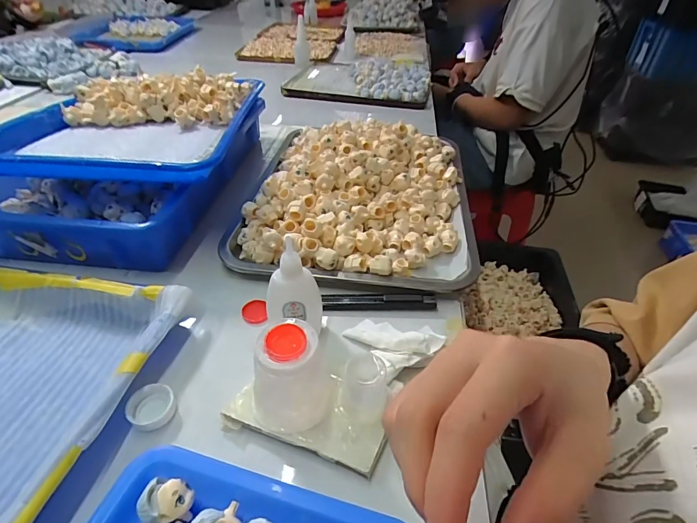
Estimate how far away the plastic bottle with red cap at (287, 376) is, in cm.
25.9
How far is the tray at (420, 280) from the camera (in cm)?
47.2
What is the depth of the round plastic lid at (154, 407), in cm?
27.3
